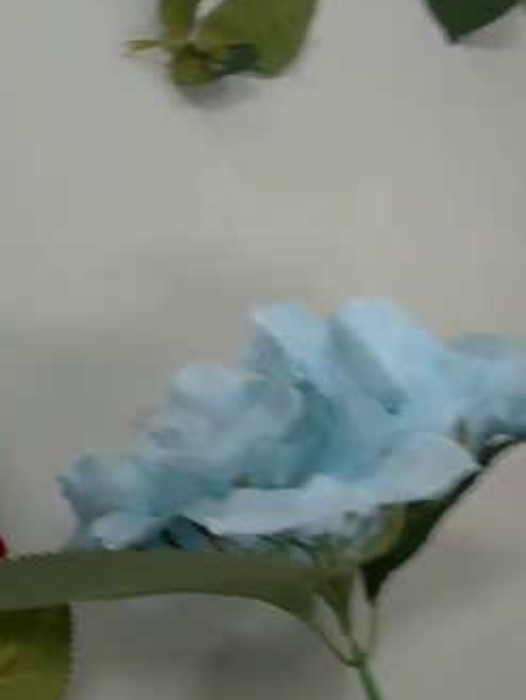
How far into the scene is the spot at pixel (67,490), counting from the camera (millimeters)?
Its depth is about 234 millimeters.

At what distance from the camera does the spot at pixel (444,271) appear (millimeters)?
Close to 449 millimeters.

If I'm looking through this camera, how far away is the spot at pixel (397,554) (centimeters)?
The camera is 25 centimeters from the spot at pixel (397,554).

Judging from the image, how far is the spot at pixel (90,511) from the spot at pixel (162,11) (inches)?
Around 10 inches.

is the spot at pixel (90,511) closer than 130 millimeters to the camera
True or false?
False.

